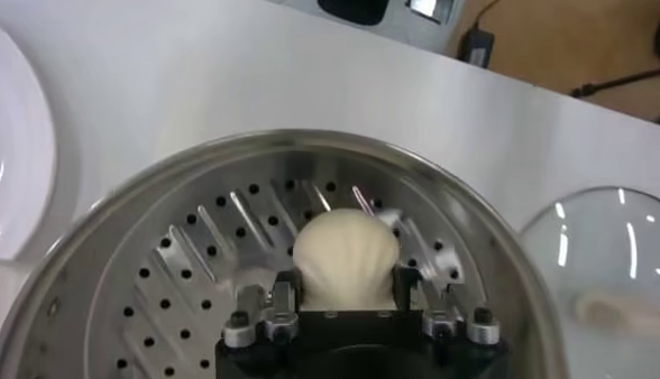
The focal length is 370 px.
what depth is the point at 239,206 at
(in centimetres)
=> About 25.0 centimetres.
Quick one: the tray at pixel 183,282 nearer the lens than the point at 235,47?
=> Yes.
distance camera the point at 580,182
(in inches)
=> 17.6 inches from the camera.
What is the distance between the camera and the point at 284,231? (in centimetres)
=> I'd estimate 25.4 centimetres.
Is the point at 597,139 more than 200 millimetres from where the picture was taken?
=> Yes.
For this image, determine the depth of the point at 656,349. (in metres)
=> Roughly 0.442 metres from the viewpoint.
